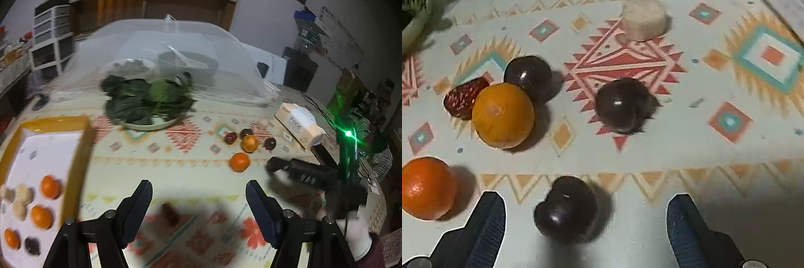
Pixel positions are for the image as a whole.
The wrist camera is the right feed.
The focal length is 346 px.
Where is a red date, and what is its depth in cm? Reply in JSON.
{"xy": [463, 96], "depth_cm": 19.7}
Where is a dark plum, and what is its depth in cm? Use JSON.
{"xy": [566, 209], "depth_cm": 13.2}
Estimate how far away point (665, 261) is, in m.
0.13
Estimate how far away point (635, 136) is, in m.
0.17
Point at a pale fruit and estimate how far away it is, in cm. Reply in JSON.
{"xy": [645, 17], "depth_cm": 20.3}
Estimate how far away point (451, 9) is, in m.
0.30
